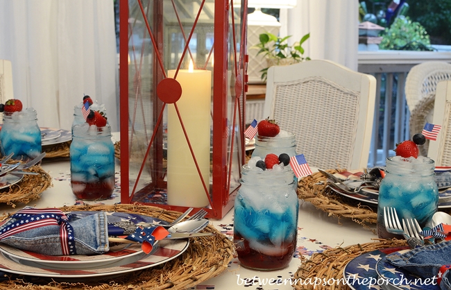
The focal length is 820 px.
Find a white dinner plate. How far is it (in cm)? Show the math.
Pixel: (55, 139)
Opposite edges: (41, 139), (71, 135)
Size in pixels = √((71 − 41)² + (139 − 135)²) = 30 px
Real size ≈ 6.5 cm
Depth = focal length × real size / size in pixels = 820 × 6.5 / 30 = 177.7 cm
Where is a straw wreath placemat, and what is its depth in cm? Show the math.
Pixel: (334, 200)
Opposite edges: (298, 181), (375, 223)
Size in pixels = √((375 − 298)² + (223 − 181)²) = 88 px
Real size ≈ 13.7 cm
Depth = focal length × real size / size in pixels = 820 × 13.7 / 88 = 127.7 cm
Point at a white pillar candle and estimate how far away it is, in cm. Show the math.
Pixel: (196, 134)
Opposite edges: (185, 205), (195, 69)
Size in pixels = √((195 − 185)² + (205 − 69)²) = 136 px
Real size ≈ 20.9 cm
Depth = focal length × real size / size in pixels = 820 × 20.9 / 136 = 126.0 cm
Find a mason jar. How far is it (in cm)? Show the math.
Pixel: (266, 218)
Opposite edges: (264, 270), (268, 170)
Size in pixels = √((268 − 264)² + (270 − 170)²) = 100 px
Real size ≈ 12.7 cm
Depth = focal length × real size / size in pixels = 820 × 12.7 / 100 = 104.1 cm
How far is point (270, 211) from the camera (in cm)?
103.1
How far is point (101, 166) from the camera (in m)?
1.321
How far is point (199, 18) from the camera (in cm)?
124.2
